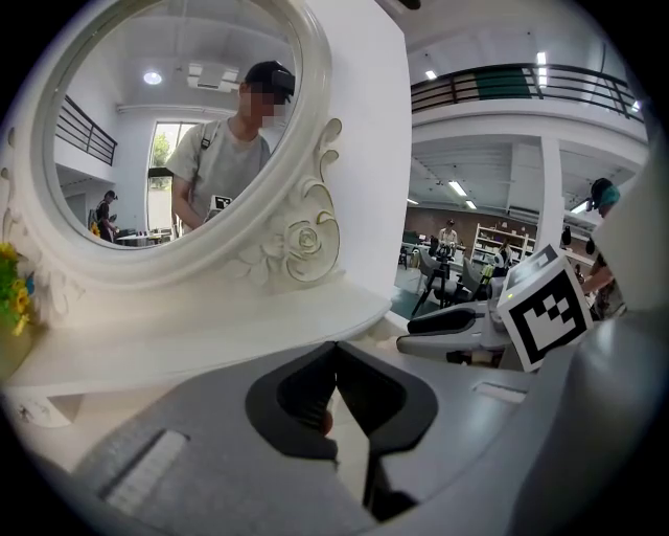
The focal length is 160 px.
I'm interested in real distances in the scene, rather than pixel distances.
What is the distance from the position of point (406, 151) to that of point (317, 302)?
22.01 inches

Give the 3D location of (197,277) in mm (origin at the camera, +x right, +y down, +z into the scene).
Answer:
(-188, 15, 176)

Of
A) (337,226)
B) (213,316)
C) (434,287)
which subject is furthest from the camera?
(434,287)

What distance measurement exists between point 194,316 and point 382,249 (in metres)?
0.461

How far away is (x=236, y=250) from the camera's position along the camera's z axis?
203mm

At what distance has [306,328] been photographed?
7.51 inches

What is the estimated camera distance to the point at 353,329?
0.198 metres

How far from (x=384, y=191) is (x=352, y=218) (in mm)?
151

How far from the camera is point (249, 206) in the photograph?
0.616ft

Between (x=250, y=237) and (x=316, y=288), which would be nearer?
(x=250, y=237)

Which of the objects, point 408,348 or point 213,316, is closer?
point 408,348

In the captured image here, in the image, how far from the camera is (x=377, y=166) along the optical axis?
353mm

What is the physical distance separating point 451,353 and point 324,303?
190mm

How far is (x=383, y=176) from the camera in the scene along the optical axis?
1.240ft

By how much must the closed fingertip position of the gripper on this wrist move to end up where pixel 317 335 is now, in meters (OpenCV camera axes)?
(-0.028, 0.029, 0.069)

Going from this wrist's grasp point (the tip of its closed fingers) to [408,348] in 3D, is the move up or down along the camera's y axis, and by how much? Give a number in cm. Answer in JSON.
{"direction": "down", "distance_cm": 4.0}

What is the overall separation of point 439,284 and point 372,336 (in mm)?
1690

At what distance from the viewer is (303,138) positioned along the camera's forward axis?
0.202 m

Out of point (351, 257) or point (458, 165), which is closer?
point (351, 257)

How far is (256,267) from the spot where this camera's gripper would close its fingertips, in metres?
0.184

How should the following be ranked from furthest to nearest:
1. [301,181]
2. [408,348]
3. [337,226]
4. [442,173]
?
[442,173]
[337,226]
[301,181]
[408,348]

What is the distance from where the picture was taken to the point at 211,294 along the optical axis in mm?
197

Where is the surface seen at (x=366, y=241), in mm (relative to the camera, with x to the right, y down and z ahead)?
(82, -65, 394)

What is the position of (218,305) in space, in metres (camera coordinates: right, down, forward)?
(-0.174, 0.058, 0.205)

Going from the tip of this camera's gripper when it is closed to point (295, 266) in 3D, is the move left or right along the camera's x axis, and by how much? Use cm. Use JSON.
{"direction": "left", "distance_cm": 7.5}

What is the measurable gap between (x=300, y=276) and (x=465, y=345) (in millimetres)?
257

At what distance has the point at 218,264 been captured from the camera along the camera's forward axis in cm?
19.1
